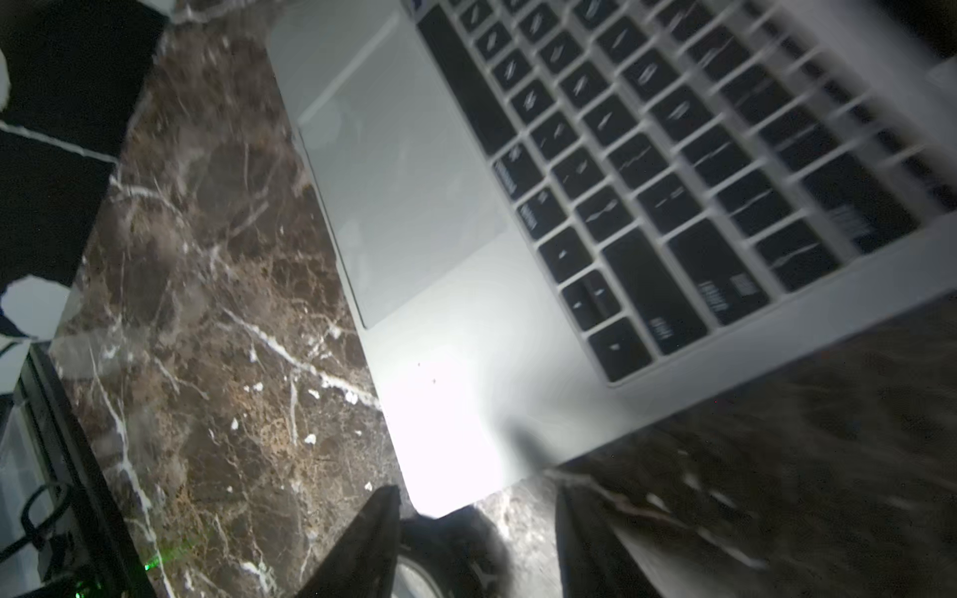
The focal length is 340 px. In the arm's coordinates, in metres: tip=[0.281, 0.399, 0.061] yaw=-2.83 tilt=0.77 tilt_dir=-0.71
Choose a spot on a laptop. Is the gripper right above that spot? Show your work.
Laptop: at (636, 196)
Going straight down, the gripper lands at: (524, 463)
Offset right in the image ~ 0.047 m
Offset up in the image ~ 0.092 m
Image right, in the arm's axes = (cos(yaw), sin(yaw)) = (cos(-2.83), sin(-2.83)) = (-0.952, -0.307)
Image up, in the arm's axes = (-sin(yaw), cos(yaw)) = (0.307, -0.952)
Move = offset right * image right + offset up * image up = 0.047 * (-0.952, -0.307) + 0.092 * (0.307, -0.952) = (-0.017, -0.102) m
Target = tip + move = (0.281, 0.399) + (-0.017, -0.102) = (0.264, 0.297) m
Length of the move = sqrt((-0.017)**2 + (-0.102)**2) = 0.103 m
Lined up (within 0.02 m)? 0.103 >= 0.02, so no
